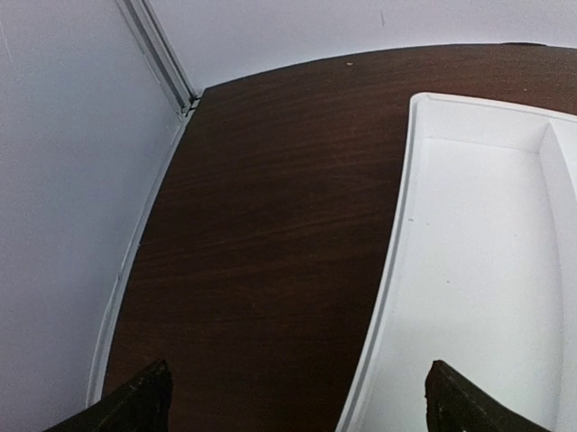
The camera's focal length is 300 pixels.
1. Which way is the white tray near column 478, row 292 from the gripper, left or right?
Easy: right.
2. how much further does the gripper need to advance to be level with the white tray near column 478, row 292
2.0 inches forward.
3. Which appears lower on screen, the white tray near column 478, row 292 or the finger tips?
In the 2D image, the finger tips appear lower than the white tray near column 478, row 292.
